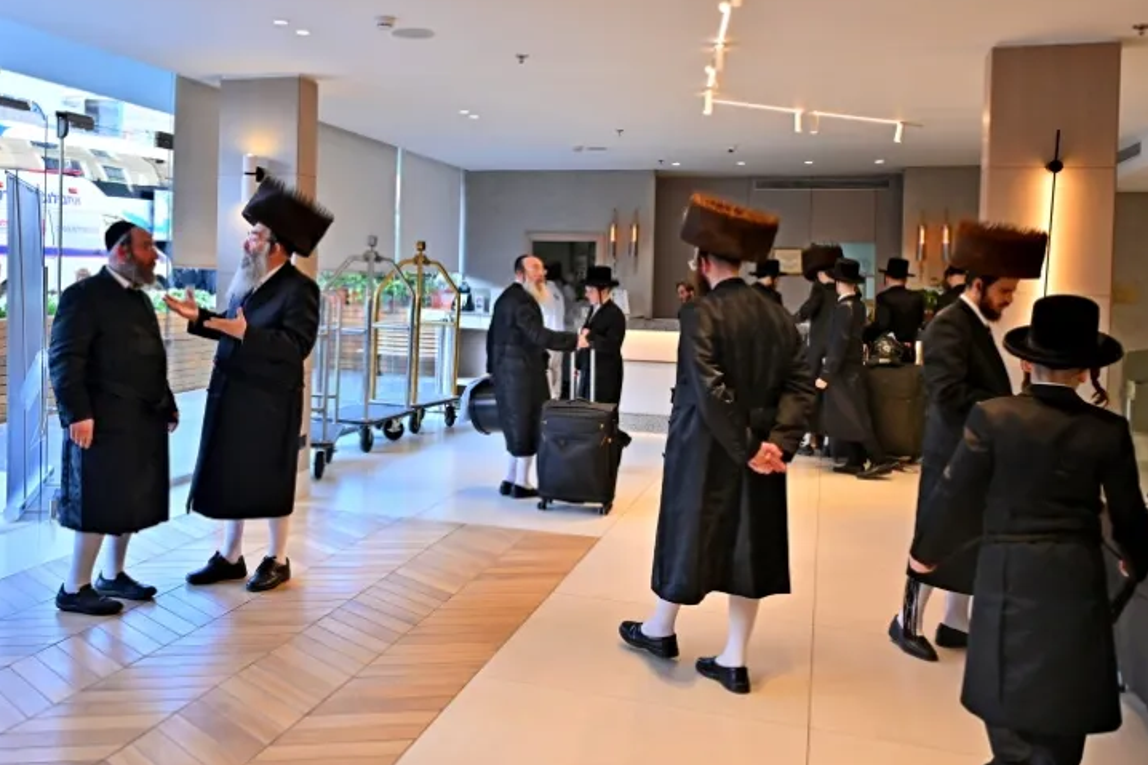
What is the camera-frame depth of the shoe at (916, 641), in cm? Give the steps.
Opposite edges: (888, 625), (937, 660)
True size across the line of sight ≈ 26.3 cm
Apparent size = √((937 - 888)² + (660 - 625)²) = 60 px
Focal length ≈ 1090 px
Depth = focal length · true size / apparent size = 1090 · 26.3 / 60 = 477.8 cm
